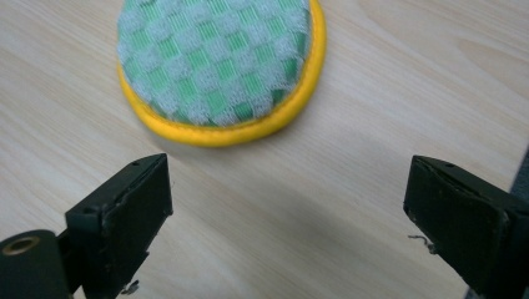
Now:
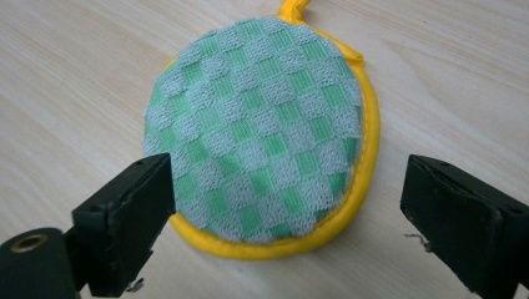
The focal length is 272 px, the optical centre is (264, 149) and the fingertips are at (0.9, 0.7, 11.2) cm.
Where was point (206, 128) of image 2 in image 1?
[176, 30]
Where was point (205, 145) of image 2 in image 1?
[175, 43]
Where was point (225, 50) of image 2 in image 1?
out of view
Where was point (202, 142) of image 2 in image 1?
[172, 41]
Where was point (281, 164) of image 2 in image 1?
[242, 55]
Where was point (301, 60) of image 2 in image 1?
out of view
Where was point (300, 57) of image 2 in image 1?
out of view
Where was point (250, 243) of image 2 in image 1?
[217, 124]
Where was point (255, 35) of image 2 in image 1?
out of view
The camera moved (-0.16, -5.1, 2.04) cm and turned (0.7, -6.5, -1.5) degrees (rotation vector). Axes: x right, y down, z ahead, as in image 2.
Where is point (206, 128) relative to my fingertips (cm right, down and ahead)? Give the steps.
In image 1: (176, 30)
Lens distortion: small
Without the rotation = (176, 30) rotated by (-0.7, 6.5, 1.5) degrees = (212, 35)
Parallax in y = 35 - 128 = -93 px
Pixels from centre = 35 - 149 = -114 px
Depth = (focal length × move down - pixels from centre × move ahead) / parallax = (272 × (-5.1) - (-114) × 2.04) / (-93) = (-1387.2 - (-232.56)) / (-93) = -1154.64 / (-93) = 12.4 cm
Right of the camera = (x - centre x) × depth / focal length = (206 - 264) × 12.4 / 272 = -2.6 cm
Down from the camera = (y - centre y) × depth / focal length = (128 - 149) × 12.4 / 272 = -1.0 cm
Offset = (right, down, depth) - fingertips = (-2.6, -1.0, 12.4) - (0.9, 0.7, 11.2) = (-3.5, -1.7, 1.2) cm
Would closing now pinch that exact spot? no
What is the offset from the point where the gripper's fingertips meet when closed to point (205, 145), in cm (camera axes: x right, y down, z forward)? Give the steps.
In image 1: (175, 43)
Lens distortion: small
Without the rotation = (175, 43) rotated by (-0.7, 6.5, 1.5) degrees = (211, 48)
Parallax in y = 48 - 145 = -97 px
Pixels from centre = 48 - 149 = -101 px
Depth = (focal length × move down - pixels from centre × move ahead) / parallax = (272 × (-5.1) - (-101) × 2.04) / (-97) = (-1387.2 - (-206.04)) / (-97) = -1181.16 / (-97) = 12.2 cm
Right of the camera = (x - centre x) × depth / focal length = (205 - 264) × 12.2 / 272 = -2.6 cm
Down from the camera = (y - centre y) × depth / focal length = (145 - 149) × 12.2 / 272 = -0.2 cm
Offset = (right, down, depth) - fingertips = (-2.6, -0.2, 12.2) - (0.9, 0.7, 11.2) = (-3.5, -0.9, 1.0) cm
Would closing now pinch that exact spot? maybe
